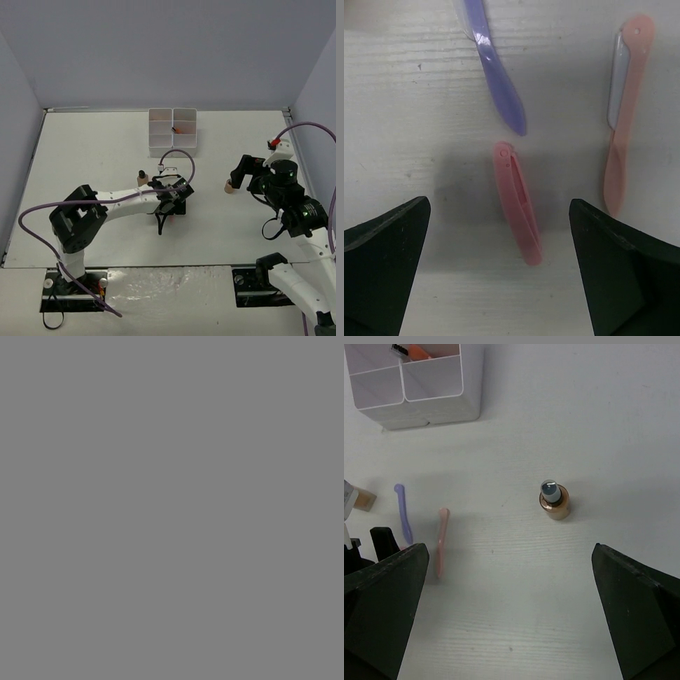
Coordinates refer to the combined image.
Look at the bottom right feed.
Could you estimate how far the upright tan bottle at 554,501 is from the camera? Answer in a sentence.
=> It's roughly 12.5 in from the lens.
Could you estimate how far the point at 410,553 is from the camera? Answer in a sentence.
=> It's roughly 5.0 in from the lens.
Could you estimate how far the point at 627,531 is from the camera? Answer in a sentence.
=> It's roughly 14.0 in from the lens.
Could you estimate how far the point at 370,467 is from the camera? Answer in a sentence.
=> It's roughly 19.1 in from the lens.
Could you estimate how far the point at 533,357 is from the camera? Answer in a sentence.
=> It's roughly 17.5 in from the lens.
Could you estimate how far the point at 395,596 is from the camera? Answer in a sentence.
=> It's roughly 4.3 in from the lens.
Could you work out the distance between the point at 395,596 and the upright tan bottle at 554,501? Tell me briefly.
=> roughly 9.2 in
